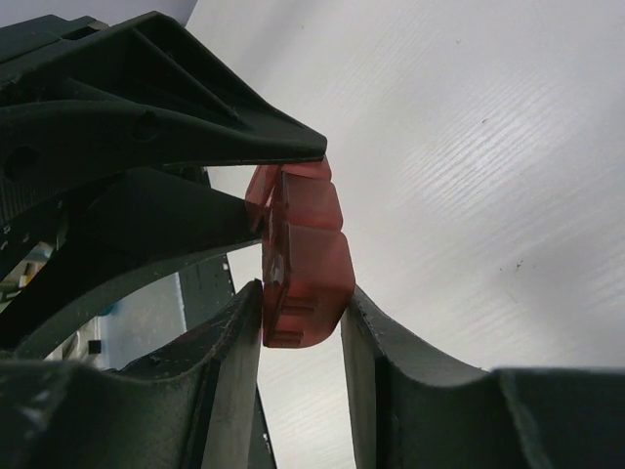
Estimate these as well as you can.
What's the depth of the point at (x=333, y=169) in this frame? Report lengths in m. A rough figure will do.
about 0.32 m
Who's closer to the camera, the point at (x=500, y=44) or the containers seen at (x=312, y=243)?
the containers seen at (x=312, y=243)
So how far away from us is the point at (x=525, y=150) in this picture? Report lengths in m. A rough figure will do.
about 0.21 m
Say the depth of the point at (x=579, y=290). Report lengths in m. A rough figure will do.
about 0.18 m
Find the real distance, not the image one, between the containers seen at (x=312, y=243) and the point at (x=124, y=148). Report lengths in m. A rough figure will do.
about 0.06 m
